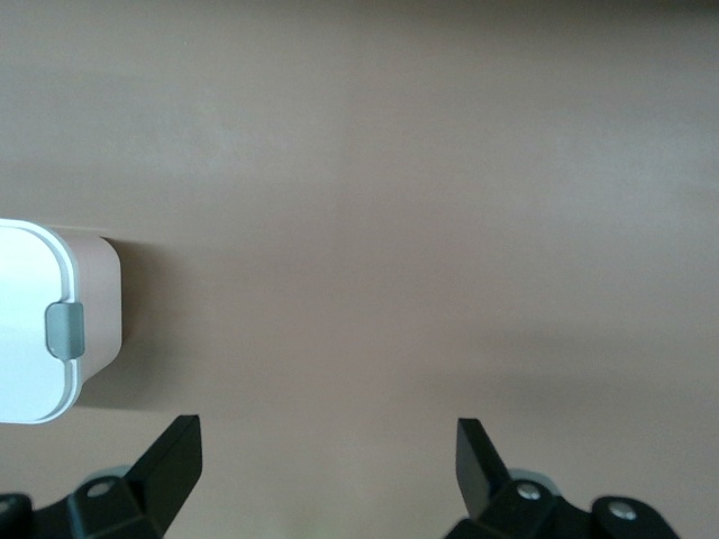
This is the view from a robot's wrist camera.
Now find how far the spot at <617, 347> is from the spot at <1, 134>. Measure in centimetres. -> 92.6 centimetres
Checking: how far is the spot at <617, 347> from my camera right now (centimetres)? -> 62.0 centimetres
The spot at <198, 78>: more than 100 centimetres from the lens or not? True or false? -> false
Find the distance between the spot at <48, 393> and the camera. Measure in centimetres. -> 49.4 centimetres
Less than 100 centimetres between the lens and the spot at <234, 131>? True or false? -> true
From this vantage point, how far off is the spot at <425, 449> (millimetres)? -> 646 millimetres
